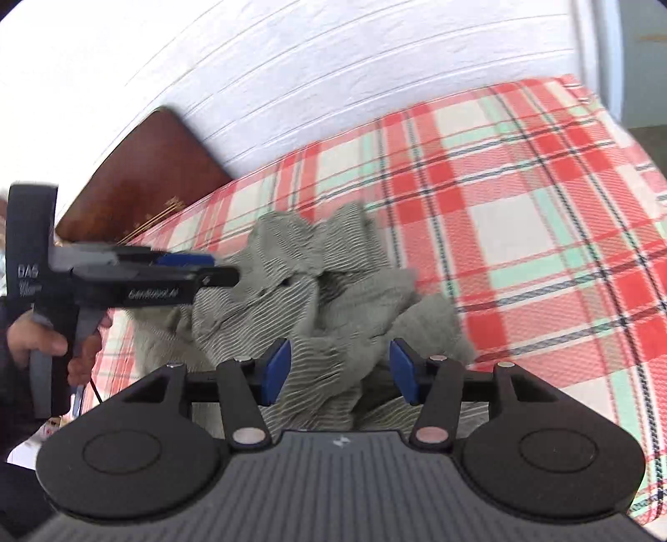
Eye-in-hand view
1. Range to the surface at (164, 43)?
38.9 centimeters
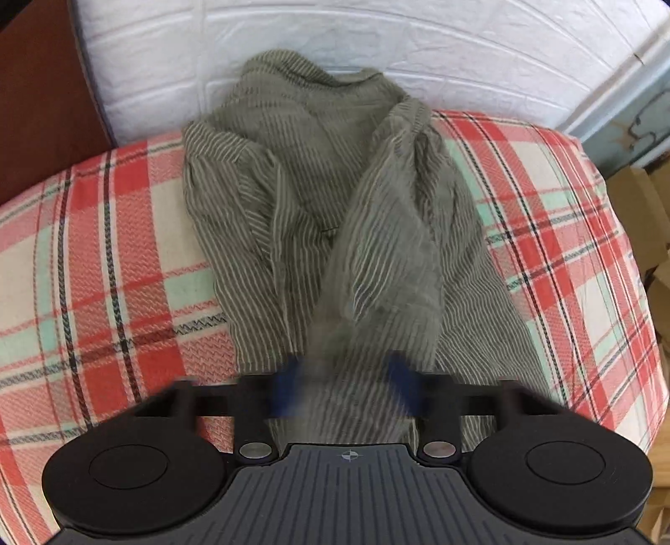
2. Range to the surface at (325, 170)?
23.0 centimeters
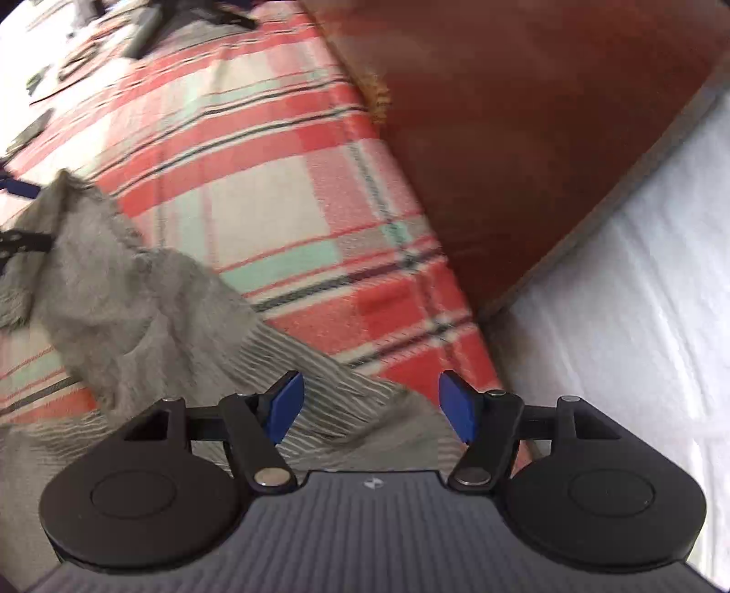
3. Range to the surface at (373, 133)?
23.5 centimeters
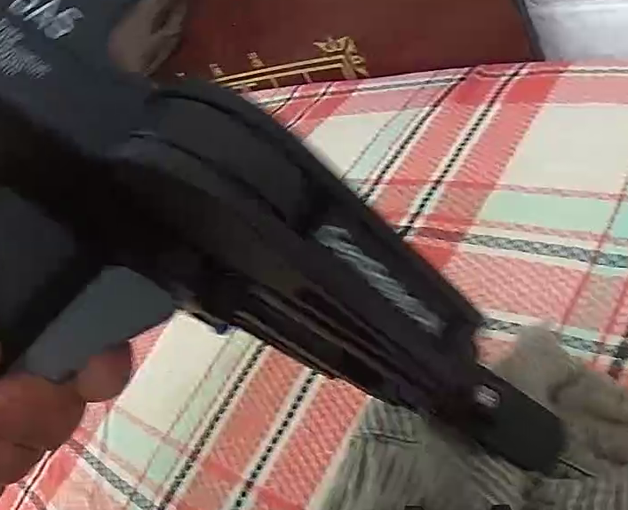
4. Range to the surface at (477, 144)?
42.5 centimeters
